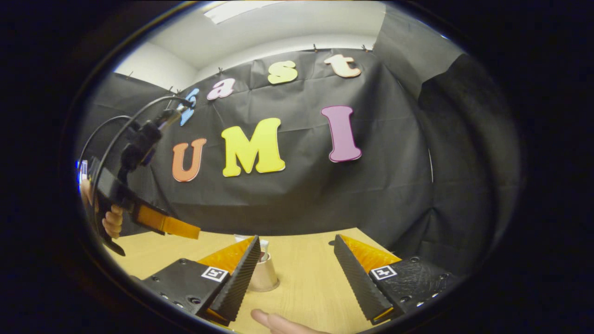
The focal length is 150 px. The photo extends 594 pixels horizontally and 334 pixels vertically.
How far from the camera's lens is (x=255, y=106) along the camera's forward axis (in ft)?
2.645

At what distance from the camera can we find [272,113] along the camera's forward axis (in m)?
0.773

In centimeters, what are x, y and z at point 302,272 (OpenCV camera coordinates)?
(1.2, 33.7, 33.2)

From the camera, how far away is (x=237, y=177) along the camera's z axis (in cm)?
76.0

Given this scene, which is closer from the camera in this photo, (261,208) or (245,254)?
(245,254)

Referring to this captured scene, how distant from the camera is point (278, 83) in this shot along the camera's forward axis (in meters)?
0.807

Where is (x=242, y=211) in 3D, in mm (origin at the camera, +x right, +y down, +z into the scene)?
(-285, 237, 695)

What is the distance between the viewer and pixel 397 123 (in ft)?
1.839

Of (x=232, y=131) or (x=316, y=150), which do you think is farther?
(x=232, y=131)

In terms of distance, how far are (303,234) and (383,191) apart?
1.448 ft

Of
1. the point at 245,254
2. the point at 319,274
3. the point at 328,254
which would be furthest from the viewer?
the point at 328,254

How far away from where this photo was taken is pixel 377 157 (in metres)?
0.599

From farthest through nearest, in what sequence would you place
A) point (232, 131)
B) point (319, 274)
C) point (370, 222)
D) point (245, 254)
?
point (232, 131), point (370, 222), point (319, 274), point (245, 254)

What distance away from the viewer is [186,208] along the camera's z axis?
72.6 centimetres

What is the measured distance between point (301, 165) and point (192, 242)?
0.707 metres

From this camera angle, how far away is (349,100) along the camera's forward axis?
0.642m

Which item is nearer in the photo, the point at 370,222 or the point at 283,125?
the point at 370,222

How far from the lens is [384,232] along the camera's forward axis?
554 mm

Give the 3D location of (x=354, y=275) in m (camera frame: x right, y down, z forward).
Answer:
(0.041, 0.086, 0.075)

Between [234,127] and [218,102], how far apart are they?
35.5 centimetres

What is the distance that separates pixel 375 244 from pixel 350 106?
69.4 cm

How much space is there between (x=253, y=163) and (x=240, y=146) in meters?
0.144

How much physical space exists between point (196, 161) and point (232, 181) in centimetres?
35.0
